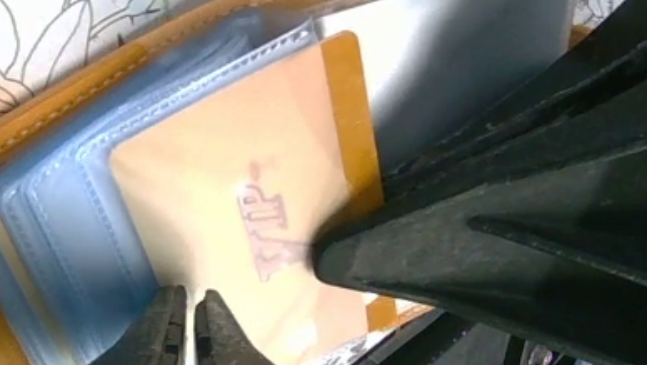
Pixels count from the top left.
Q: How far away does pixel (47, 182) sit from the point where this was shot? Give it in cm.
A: 11.5 cm
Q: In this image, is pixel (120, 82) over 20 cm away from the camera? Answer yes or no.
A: no
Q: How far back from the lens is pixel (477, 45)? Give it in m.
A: 0.161 m
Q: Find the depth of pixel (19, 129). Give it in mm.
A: 114 mm
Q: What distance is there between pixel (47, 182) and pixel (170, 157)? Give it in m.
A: 0.024 m
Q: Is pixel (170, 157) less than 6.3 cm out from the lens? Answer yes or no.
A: no
